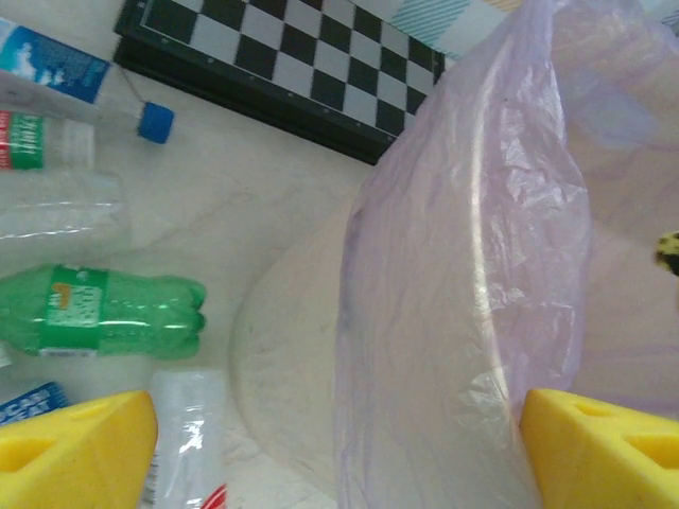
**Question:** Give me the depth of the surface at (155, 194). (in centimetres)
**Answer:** 36.1

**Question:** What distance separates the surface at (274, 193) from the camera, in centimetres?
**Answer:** 41.7

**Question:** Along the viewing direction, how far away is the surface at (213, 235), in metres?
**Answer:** 0.375

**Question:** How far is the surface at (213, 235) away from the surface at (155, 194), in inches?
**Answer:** 2.4

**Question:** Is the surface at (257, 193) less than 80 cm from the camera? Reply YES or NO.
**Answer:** YES

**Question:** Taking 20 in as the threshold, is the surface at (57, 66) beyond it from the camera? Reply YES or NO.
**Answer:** NO

